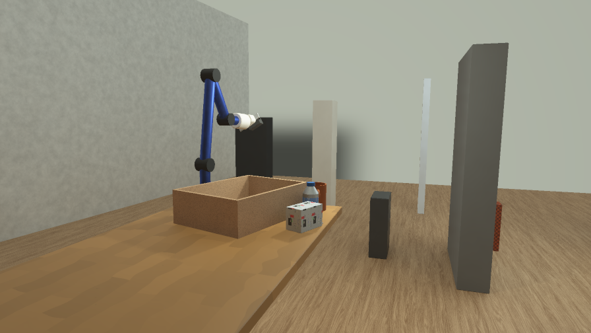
**Depth to the spot at (x=206, y=180), please. Roughly is fine.**
The spot at (x=206, y=180) appears at a camera distance of 1.5 m.

**I wonder if the box at (x=304, y=217) is further away from the camera than the spot at (x=5, y=276).**
yes

**How far from the box at (x=304, y=217) is the spot at (x=165, y=248)? Roughly is fine.**
Straight-line distance, the spot at (x=165, y=248) to the box at (x=304, y=217): 0.4 m.

**So how far away from us is the spot at (x=236, y=125) in this picture? Roughly is fine.**
Along the camera's viewing axis, the spot at (x=236, y=125) is 1.8 m out.

**quick q: the spot at (x=236, y=196) farther from cam than the spot at (x=165, y=248)?**
yes

**Guess how far the spot at (x=319, y=204) is from the lens. Roughly is fine.**
Measured from the camera, the spot at (x=319, y=204) is 1.3 m away.

**Need depth of the spot at (x=27, y=294) from the camera. Roughly is fine.**
The camera is separated from the spot at (x=27, y=294) by 0.8 m.

**Please give distance of the spot at (x=236, y=125) from the spot at (x=206, y=180). Roughly is fine.**
The vector from the spot at (x=236, y=125) to the spot at (x=206, y=180) has a length of 0.3 m.

